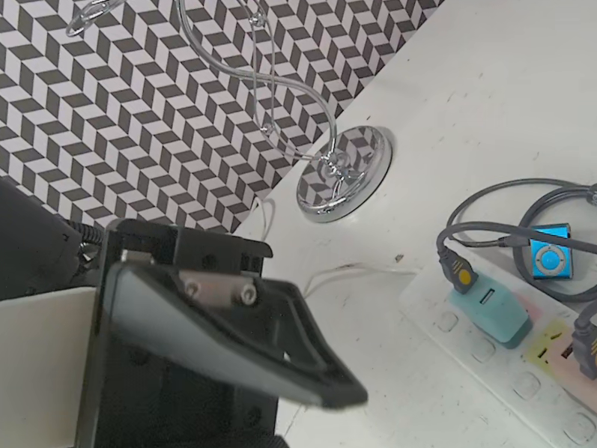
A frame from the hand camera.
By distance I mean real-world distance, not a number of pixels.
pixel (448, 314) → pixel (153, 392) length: 306 millimetres
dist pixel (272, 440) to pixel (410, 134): 535 millimetres
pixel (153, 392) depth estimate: 164 millimetres
